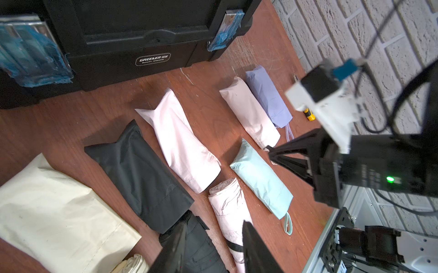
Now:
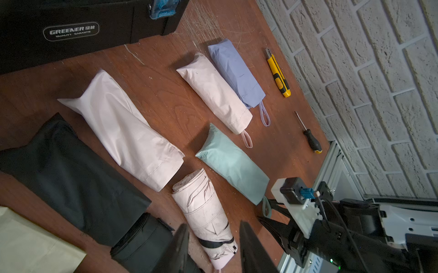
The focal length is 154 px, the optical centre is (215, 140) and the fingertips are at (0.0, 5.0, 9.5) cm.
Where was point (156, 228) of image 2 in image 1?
[196, 225]
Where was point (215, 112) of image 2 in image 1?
[247, 128]
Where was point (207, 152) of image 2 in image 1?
[240, 163]
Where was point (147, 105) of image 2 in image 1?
[193, 118]
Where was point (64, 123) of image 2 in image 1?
[137, 127]
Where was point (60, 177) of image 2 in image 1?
[130, 170]
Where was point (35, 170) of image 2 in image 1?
[117, 162]
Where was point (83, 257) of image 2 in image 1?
[139, 238]
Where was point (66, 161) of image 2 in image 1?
[136, 158]
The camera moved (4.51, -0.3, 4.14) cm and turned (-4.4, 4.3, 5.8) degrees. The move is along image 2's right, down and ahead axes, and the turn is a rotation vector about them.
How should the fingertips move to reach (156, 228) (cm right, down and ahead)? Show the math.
Same point in image 1: (196, 225)
Lens distortion: small
With the camera's turn undone = (196, 225) rotated by (4.4, -4.3, -5.8) degrees = (193, 213)
Parallax in x = 193 - 156 = 37 px
Pixels from centre = 193 - 215 = -22 px
Depth = (focal length * move right - pixels from centre * move ahead) / parallax = (154 * 4.51 - (-22) * 4.14) / 37 = (694.54 - (-91.08)) / 37 = 785.62 / 37 = 21.2 cm
Right of the camera: about -8.2 cm
Down from the camera: about 11.4 cm
Offset = (right, down, depth) - fingertips = (-8.2, 11.4, 21.2) - (0.0, 5.0, 9.5) = (-8.2, 6.4, 11.7) cm
Would the fingertips close on that exact spot? no
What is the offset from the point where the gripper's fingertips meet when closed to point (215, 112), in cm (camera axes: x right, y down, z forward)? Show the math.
Same point in image 1: (247, 128)
Lens distortion: small
With the camera's turn undone = (247, 128) rotated by (4.4, -4.3, -5.8) degrees = (233, 114)
Parallax in x = 233 - 215 = 18 px
Pixels from centre = 233 - 215 = 18 px
Depth = (focal length * move right - pixels from centre * move ahead) / parallax = (154 * 4.51 - 18 * 4.14) / 18 = (694.54 - 74.52) / 18 = 620.02 / 18 = 34.4 cm
Right of the camera: about -0.1 cm
Down from the camera: about -6.0 cm
Offset = (right, down, depth) - fingertips = (-0.1, -6.0, 34.4) - (0.0, 5.0, 9.5) = (-0.1, -11.0, 24.9) cm
Would the fingertips close on that exact spot? no
